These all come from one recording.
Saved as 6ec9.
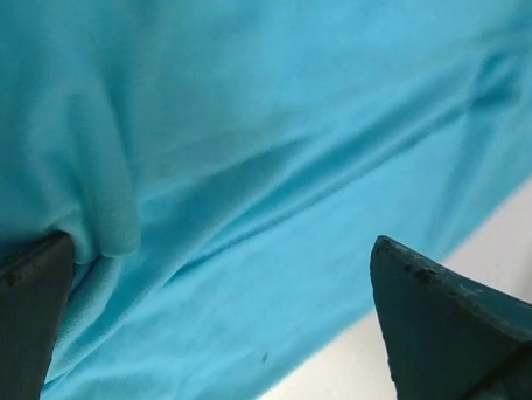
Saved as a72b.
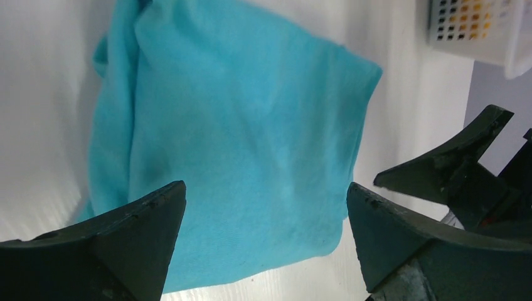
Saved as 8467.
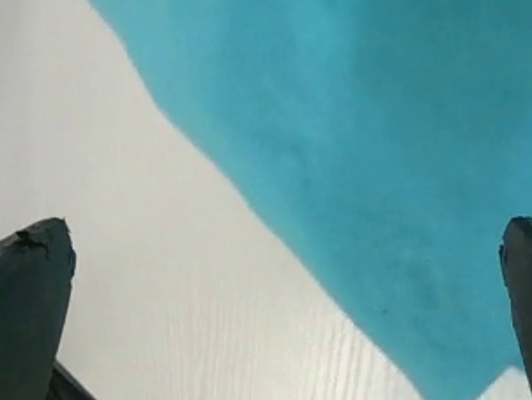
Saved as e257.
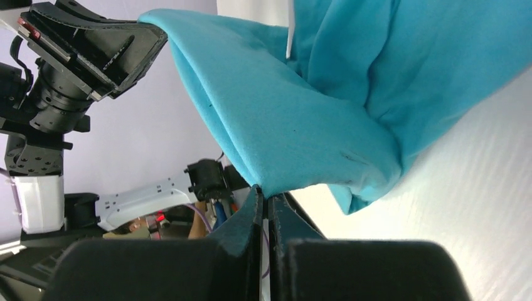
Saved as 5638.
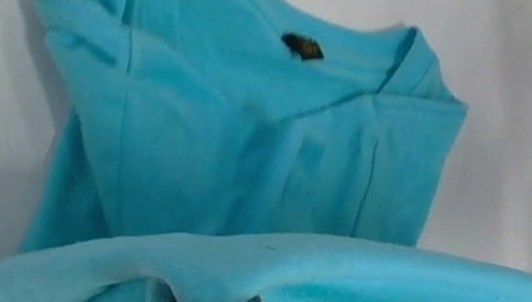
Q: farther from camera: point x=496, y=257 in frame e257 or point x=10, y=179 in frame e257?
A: Point x=10, y=179 in frame e257 is farther.
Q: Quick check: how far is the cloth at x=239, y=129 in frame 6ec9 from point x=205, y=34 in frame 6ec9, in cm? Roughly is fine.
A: That's roughly 3 centimeters.
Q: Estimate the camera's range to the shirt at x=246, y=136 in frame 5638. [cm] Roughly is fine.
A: Close to 33 centimeters.
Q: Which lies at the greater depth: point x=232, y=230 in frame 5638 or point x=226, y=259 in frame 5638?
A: The more distant is point x=232, y=230 in frame 5638.
